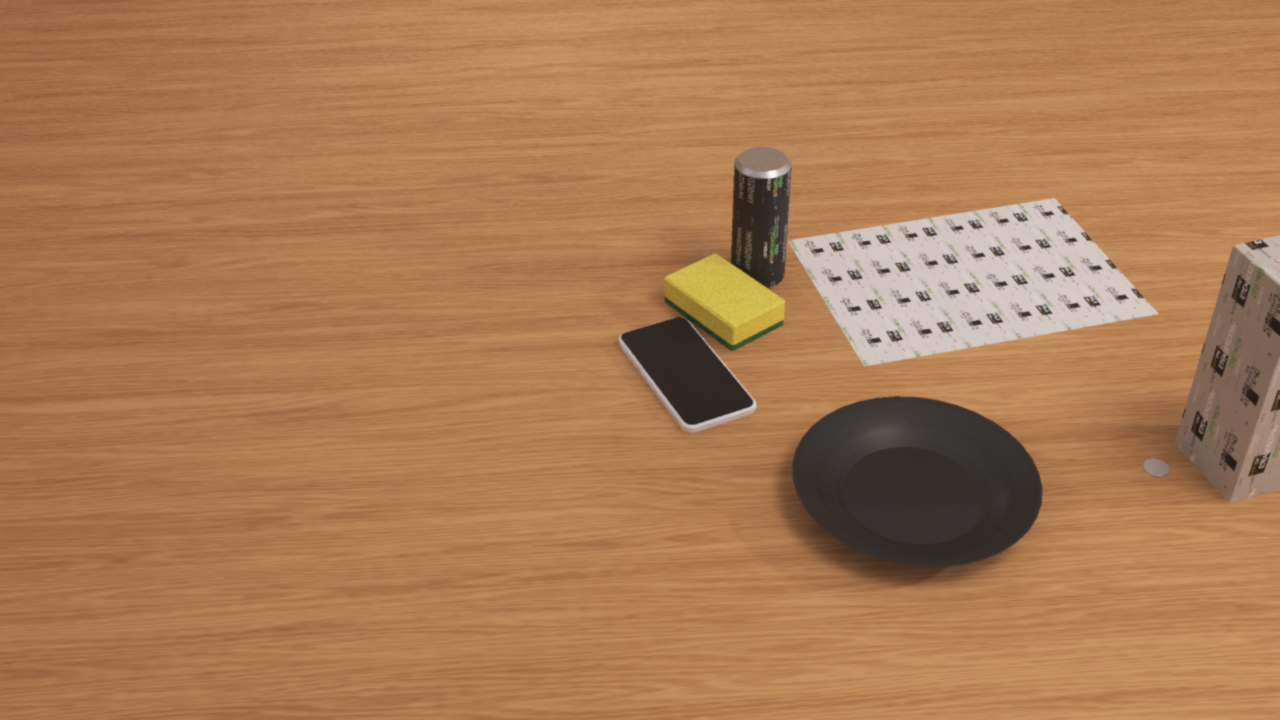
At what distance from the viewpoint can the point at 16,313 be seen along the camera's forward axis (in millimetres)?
1398

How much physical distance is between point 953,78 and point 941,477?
70.7cm

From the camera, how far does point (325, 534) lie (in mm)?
1164

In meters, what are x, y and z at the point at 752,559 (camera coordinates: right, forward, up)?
(0.088, 1.138, -0.156)

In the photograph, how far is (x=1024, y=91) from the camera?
1720mm

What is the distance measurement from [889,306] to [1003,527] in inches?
12.31

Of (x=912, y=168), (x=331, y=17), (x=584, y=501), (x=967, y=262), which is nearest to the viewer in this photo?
(x=584, y=501)

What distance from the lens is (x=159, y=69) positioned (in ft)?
5.853

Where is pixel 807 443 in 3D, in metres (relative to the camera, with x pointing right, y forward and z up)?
(0.139, 1.210, -0.069)

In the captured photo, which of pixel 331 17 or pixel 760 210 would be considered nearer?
pixel 760 210

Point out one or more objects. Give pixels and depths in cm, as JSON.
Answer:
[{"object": "can", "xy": [761, 214], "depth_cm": 135.5}, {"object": "coin", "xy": [1156, 468], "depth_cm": 121.1}]

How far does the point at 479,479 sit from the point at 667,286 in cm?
29.0

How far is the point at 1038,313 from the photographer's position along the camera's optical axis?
1.382 meters

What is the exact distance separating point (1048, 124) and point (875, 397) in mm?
542

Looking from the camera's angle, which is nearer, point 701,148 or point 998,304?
point 998,304

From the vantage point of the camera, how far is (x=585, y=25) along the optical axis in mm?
1866

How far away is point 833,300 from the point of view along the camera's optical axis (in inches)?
55.16

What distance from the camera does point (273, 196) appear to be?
1556mm
